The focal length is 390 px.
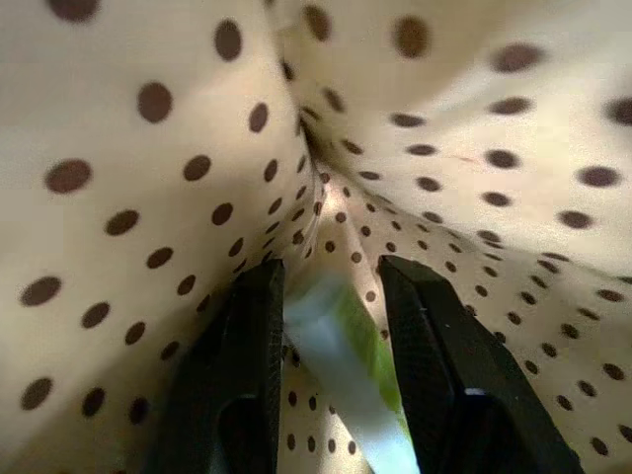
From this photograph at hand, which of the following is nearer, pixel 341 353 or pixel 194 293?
pixel 194 293

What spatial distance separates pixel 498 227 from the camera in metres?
0.082

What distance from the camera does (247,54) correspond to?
6.0 cm

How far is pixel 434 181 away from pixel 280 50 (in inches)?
1.48

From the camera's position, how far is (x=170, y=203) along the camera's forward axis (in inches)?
2.43

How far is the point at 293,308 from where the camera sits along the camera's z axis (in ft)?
0.353

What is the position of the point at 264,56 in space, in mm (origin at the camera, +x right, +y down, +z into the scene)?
(-7, -29, 63)

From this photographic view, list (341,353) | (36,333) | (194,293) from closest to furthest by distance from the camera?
(36,333) < (194,293) < (341,353)

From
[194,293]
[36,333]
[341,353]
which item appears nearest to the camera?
[36,333]

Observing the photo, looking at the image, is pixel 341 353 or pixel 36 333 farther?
pixel 341 353

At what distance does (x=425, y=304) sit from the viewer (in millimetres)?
74

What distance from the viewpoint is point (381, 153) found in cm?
7.6

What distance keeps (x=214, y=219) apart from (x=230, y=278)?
19mm

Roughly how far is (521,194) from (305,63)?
4.5cm

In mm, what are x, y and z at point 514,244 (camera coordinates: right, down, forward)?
(45, 1, 86)

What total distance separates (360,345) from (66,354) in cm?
7.5

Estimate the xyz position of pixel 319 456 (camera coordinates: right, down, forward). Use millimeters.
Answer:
(3, 66, 117)

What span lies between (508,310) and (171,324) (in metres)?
0.093

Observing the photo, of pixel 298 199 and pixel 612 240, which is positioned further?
pixel 298 199

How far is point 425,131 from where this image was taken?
0.216ft

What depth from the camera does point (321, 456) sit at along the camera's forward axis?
0.386ft

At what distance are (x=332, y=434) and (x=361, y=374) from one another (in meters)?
0.027

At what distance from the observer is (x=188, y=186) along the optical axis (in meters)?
0.062
